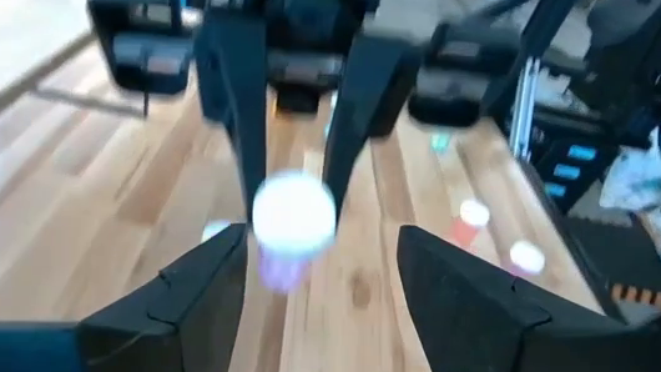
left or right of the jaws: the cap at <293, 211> left
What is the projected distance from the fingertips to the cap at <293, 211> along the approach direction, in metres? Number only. 0.013
